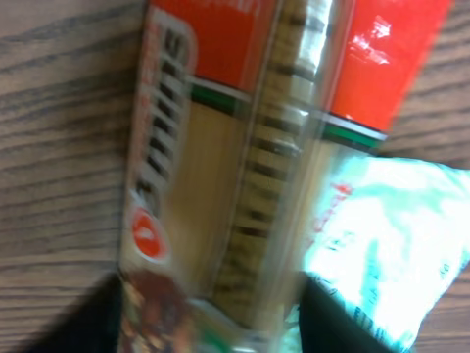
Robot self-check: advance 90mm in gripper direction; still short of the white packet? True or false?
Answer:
False
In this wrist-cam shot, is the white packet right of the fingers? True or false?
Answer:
True
